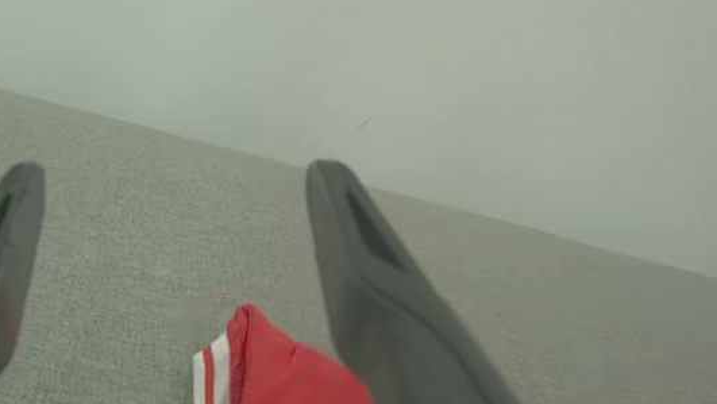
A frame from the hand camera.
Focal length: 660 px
Q: please estimate depth for point (627, 134)
Tell me briefly.
A: Close to 77.5 centimeters.
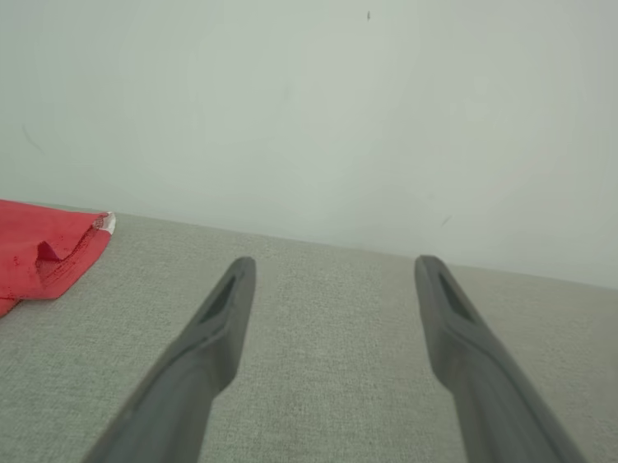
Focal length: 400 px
Q: please estimate depth for point (104, 104)
Tell me briefly.
A: Close to 52.9 centimeters.
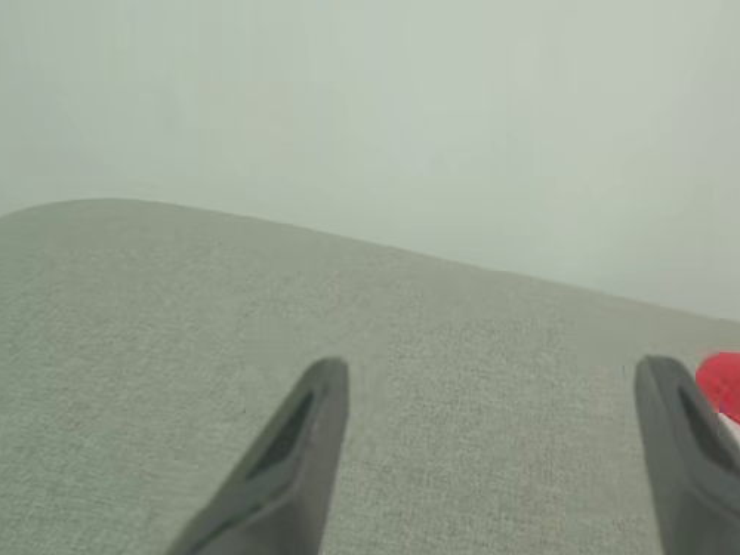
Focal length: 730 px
Q: please estimate depth for point (573, 119)
Tell me briefly.
A: Close to 61.6 centimeters.
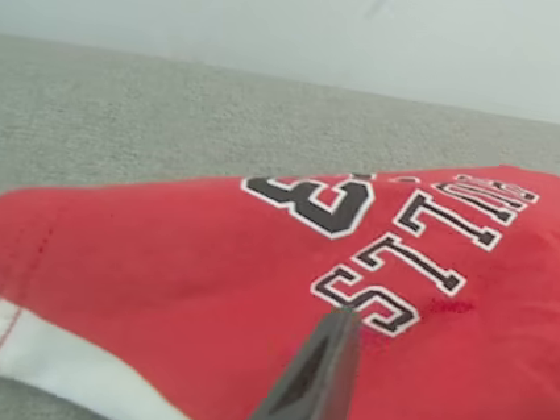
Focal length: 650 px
Q: please estimate depth for point (264, 13)
Tell me briefly.
A: Close to 51.5 centimeters.
